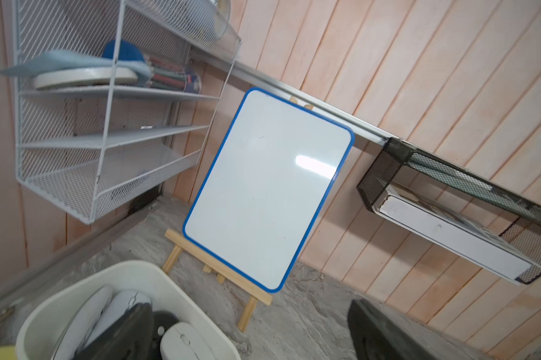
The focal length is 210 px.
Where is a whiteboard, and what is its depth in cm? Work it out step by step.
Pixel: (284, 150)
Endpoints: (227, 264), (304, 109)
Span in the image = √((304 − 227)² + (264 − 109)²) = 173 px
True span ≈ 28.2 cm
Depth = focal length × true span ÷ span in the image = 210 × 28.2 ÷ 173 = 34.2 cm
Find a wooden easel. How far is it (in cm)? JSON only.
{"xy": [213, 265], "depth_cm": 35.6}
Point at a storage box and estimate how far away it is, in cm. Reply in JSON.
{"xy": [406, 208], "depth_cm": 36.2}
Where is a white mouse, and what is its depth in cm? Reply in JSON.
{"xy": [184, 336], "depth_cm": 30.0}
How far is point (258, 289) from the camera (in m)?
0.34
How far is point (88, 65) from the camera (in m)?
0.21
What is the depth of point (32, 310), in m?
0.29
